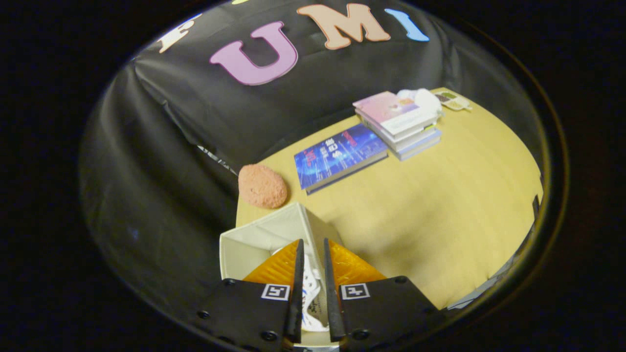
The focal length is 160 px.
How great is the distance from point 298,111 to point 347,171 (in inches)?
15.81

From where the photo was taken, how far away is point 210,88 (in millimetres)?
422

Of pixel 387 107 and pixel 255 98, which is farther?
pixel 255 98

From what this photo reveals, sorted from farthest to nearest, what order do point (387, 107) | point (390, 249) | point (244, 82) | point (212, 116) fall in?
point (212, 116) → point (244, 82) → point (387, 107) → point (390, 249)

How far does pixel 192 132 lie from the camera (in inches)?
20.29

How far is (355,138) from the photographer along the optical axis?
1.520ft

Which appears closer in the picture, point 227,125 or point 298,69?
point 298,69

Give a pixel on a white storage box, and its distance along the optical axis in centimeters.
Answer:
(247, 244), 30.2 centimeters

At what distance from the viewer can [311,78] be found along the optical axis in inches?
19.72

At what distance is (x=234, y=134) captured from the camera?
2.008 ft

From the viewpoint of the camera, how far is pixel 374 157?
40.8 cm

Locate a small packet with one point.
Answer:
[454,101]

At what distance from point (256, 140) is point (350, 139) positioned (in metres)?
0.43

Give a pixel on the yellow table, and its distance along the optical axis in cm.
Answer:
(440, 210), 27.2 cm

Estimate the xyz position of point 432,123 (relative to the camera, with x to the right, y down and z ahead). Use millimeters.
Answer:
(320, -186, 332)

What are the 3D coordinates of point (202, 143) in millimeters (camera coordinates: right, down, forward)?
(-524, -200, 573)

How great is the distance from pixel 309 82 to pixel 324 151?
13.78 inches

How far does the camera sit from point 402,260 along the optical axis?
25.0 cm

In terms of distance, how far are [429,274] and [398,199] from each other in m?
0.21

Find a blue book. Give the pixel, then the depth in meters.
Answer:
(337, 154), 0.450 meters

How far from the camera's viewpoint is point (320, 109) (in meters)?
0.63

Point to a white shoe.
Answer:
[311, 289]
